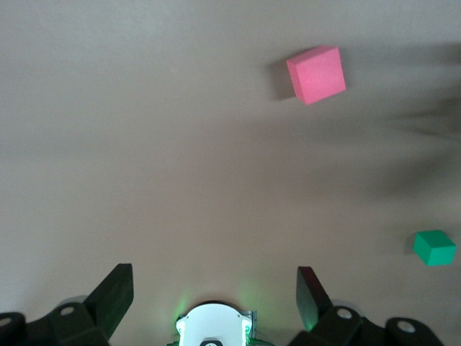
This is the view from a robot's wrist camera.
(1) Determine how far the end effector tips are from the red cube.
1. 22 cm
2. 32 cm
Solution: 2
